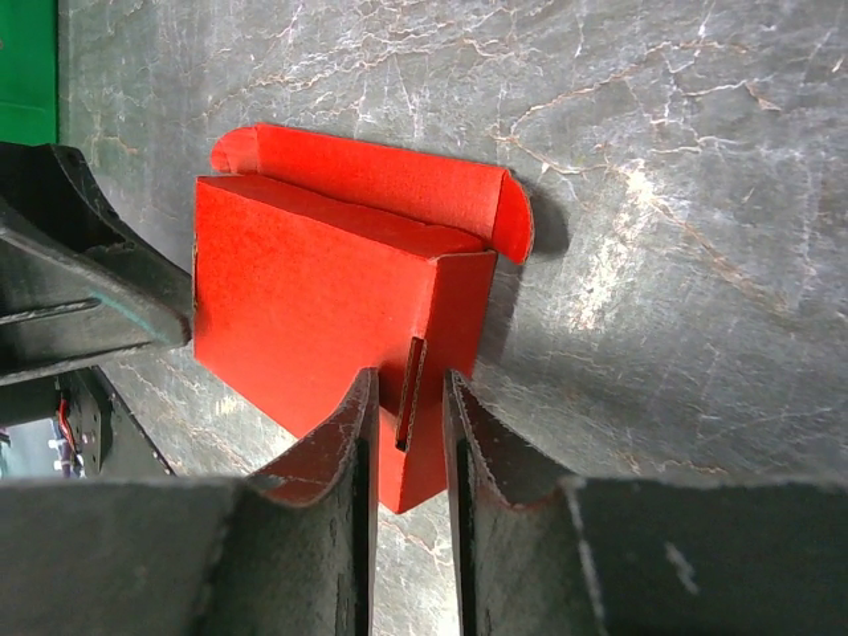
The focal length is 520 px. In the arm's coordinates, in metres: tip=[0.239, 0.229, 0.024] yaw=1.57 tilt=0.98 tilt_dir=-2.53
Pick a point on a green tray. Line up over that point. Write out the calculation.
Green tray: at (36, 62)
Going straight down, the gripper lands at: (413, 382)
Error right in the picture ≈ -0.365 m
Error up in the picture ≈ 0.173 m
Picture right, in the arm's axes = (cos(yaw), sin(yaw)) = (cos(1.57), sin(1.57)) = (0.001, 1.000)
Picture up, in the arm's axes = (-sin(yaw), cos(yaw)) = (-1.000, 0.001)
Move = error right · picture right + error up · picture up = -0.365 · (0.001, 1.000) + 0.173 · (-1.000, 0.001) = (-0.173, -0.365) m
Target = tip + move = (0.239, 0.229) + (-0.173, -0.365) = (0.066, -0.136) m
Length of the move = √((-0.173)² + (-0.365)²) = 0.404 m
Lined up to begin with (within 0.02 m)? 0.404 ≥ 0.02, so no
